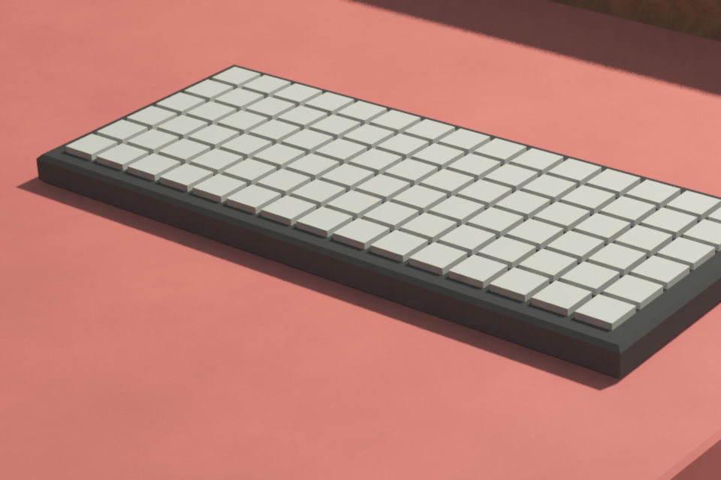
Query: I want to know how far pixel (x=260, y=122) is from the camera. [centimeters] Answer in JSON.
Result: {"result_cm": 91.0}
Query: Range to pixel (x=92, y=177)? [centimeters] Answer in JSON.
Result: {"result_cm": 87.5}
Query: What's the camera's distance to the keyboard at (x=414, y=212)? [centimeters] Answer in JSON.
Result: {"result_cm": 82.0}
